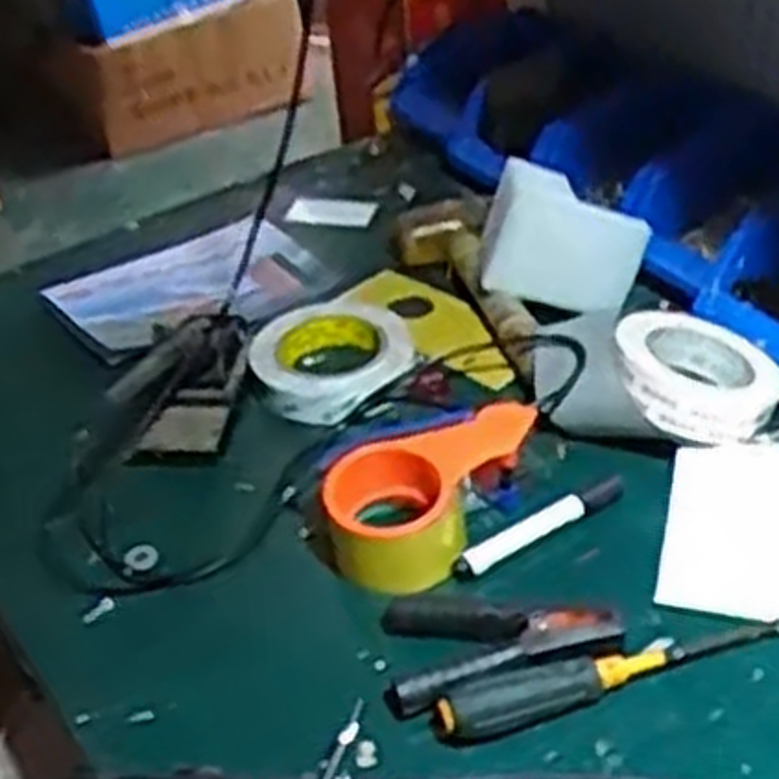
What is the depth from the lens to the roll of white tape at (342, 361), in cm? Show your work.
Opposite edges: (271, 409), (403, 321)
True size across the line of sight ≈ 11.9 cm
Apparent size = √((403 − 271)² + (409 − 321)²) = 159 px
Focal length ≈ 1370 px
Depth = focal length × true size / apparent size = 1370 × 11.9 / 159 = 102.5 cm
